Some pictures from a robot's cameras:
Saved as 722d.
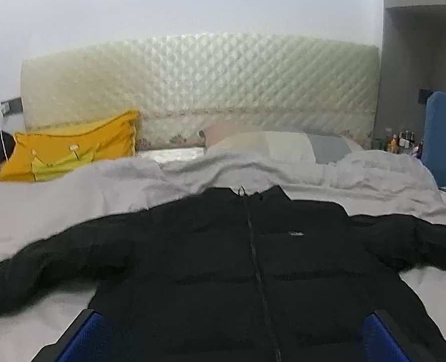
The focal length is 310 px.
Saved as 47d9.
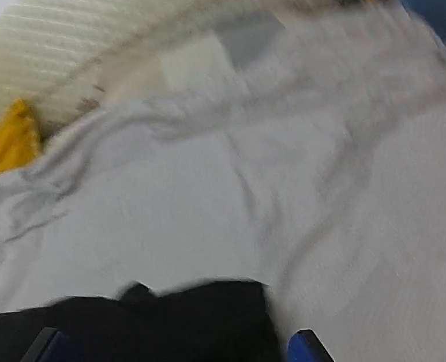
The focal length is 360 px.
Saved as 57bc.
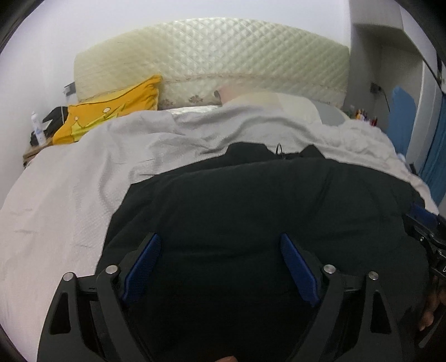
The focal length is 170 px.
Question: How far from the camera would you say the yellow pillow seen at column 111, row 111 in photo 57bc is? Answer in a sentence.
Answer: Its depth is about 605 mm.

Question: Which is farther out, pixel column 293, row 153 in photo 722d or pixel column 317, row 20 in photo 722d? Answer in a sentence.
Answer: Pixel column 317, row 20 in photo 722d is farther.

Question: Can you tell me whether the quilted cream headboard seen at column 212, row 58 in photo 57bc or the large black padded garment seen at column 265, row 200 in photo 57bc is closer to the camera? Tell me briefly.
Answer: The large black padded garment, I think.

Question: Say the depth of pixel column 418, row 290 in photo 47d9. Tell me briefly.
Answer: Estimated at 292 mm.

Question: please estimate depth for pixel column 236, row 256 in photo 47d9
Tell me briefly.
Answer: Roughly 423 mm.

